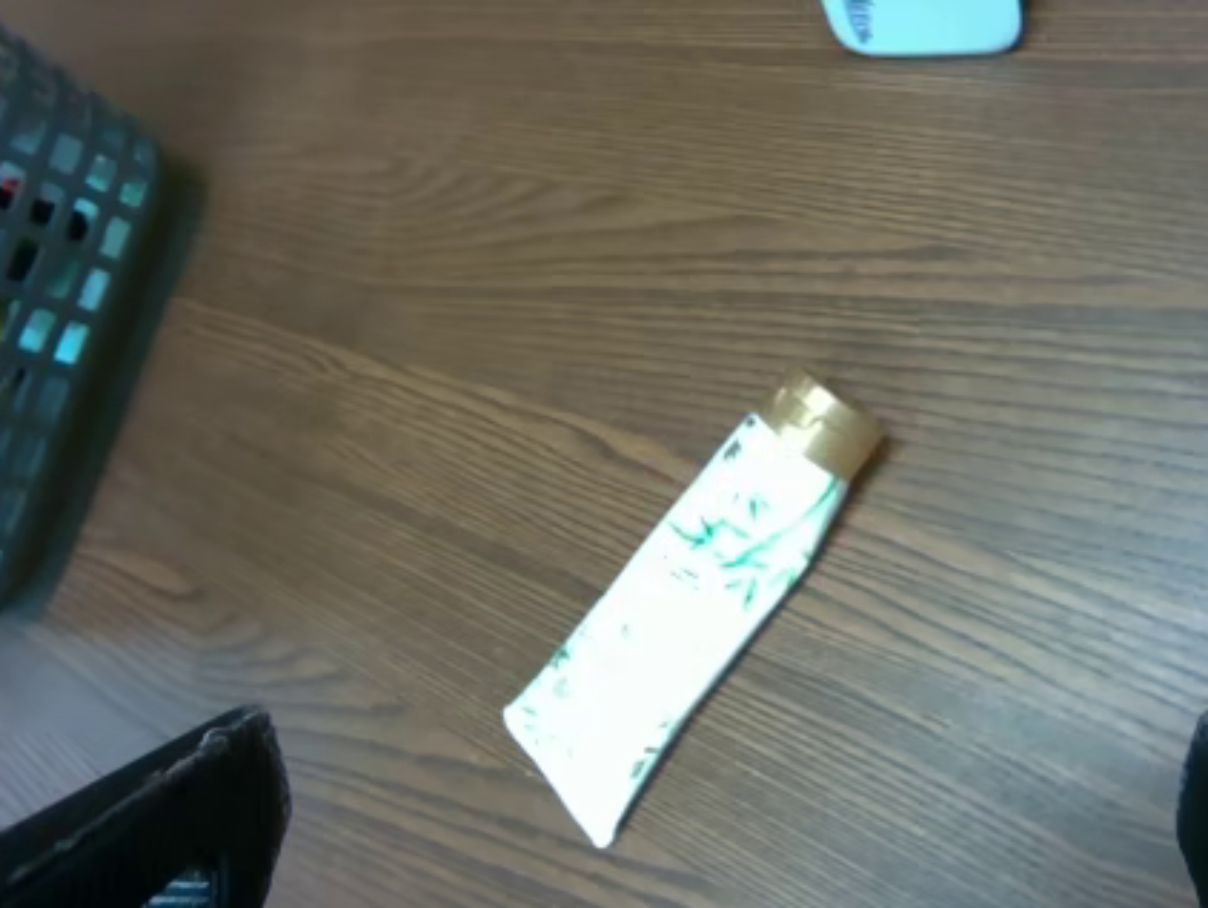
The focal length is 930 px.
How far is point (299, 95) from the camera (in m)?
0.645
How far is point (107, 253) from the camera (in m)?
0.590
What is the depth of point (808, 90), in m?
0.464
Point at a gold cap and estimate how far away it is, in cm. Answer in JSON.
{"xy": [828, 428], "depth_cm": 36.6}
